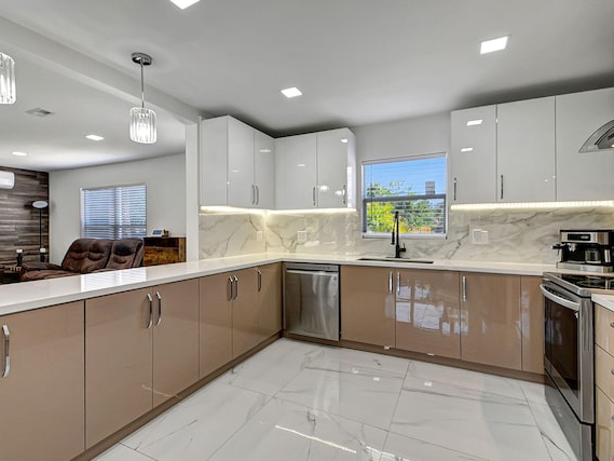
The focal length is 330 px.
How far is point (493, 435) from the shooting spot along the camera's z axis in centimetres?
191

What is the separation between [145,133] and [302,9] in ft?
4.08

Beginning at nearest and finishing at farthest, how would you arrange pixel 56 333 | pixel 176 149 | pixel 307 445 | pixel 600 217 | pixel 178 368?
pixel 56 333
pixel 307 445
pixel 178 368
pixel 600 217
pixel 176 149

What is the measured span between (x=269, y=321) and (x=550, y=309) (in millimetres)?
2251

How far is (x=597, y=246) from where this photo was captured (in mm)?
2455

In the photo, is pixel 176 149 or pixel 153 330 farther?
pixel 176 149

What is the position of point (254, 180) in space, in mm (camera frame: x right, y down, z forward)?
(-564, -527, 3466)

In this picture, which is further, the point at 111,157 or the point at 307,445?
the point at 111,157

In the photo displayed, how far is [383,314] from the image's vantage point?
3.02m

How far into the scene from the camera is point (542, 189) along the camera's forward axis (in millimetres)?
2738

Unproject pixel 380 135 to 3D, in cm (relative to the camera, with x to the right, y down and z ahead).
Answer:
(80, -105, 365)

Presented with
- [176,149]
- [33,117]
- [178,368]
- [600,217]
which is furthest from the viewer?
[176,149]

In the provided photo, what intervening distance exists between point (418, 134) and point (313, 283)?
1891 mm

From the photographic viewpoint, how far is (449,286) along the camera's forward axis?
2.77 metres

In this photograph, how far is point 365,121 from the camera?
3567 mm

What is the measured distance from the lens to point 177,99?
2903 mm

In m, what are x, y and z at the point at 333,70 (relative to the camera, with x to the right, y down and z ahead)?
(0.20, -1.18, 2.44)

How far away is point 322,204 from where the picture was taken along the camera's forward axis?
358cm

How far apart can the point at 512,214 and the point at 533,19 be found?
5.58ft

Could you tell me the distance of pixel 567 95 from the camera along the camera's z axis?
2648mm

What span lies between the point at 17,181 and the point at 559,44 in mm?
8281

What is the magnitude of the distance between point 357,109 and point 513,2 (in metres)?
1.60

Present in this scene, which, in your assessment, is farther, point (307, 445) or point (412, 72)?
point (412, 72)
